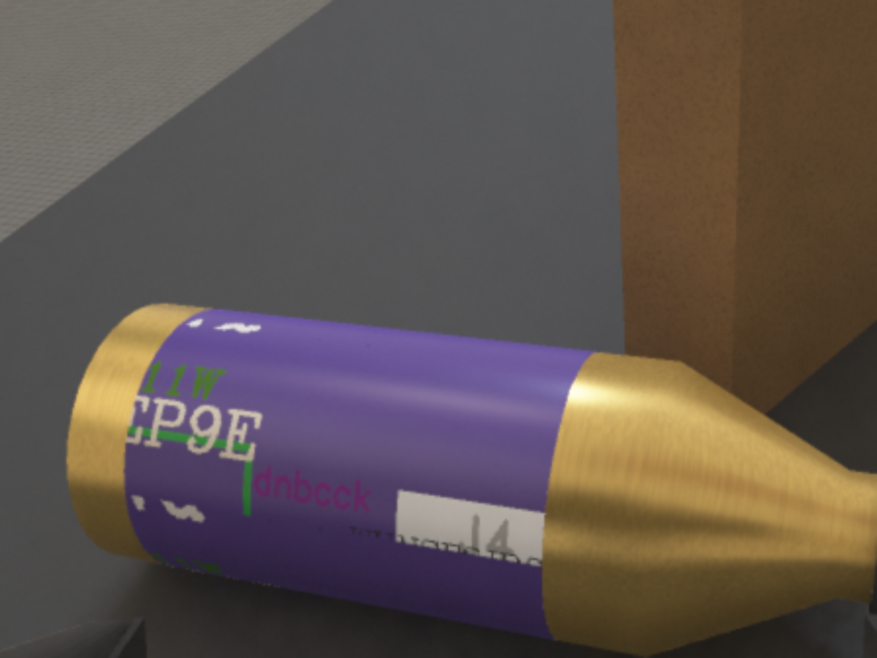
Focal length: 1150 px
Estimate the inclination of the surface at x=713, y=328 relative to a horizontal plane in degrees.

90

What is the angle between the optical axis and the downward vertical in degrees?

56

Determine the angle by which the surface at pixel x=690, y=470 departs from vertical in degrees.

51

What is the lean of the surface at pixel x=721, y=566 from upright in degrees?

18

